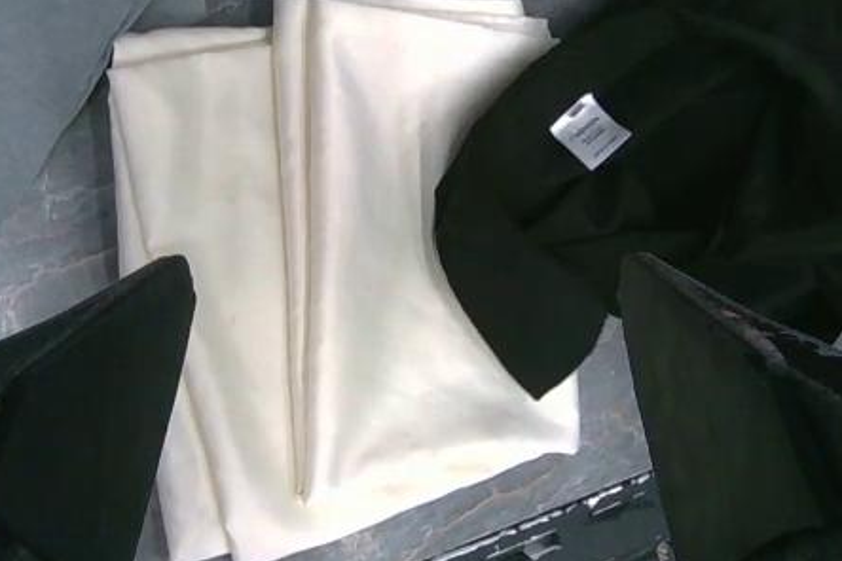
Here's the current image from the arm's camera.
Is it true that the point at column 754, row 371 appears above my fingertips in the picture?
No
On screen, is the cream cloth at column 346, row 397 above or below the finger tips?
Below
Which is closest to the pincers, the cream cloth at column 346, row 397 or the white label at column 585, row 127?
The cream cloth
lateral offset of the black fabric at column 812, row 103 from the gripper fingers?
Right by 8.2 inches
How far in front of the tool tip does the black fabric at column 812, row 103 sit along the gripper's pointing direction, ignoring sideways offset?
About 7.3 inches
